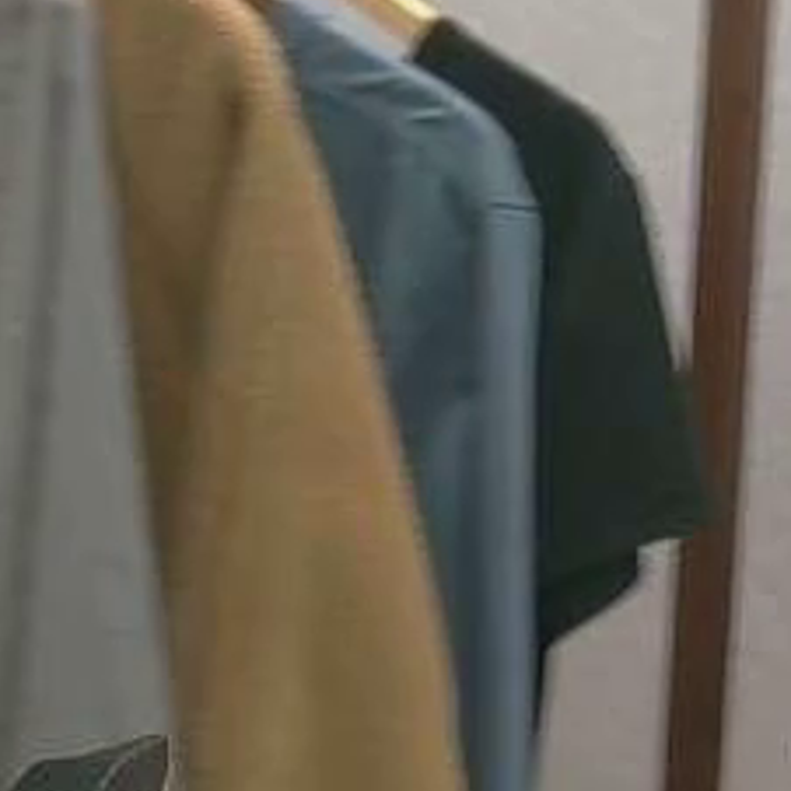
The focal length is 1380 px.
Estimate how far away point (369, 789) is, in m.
0.484
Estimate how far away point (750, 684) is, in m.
1.848
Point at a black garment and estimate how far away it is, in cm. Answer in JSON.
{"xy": [617, 453], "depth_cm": 61.7}
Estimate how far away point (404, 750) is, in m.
0.492
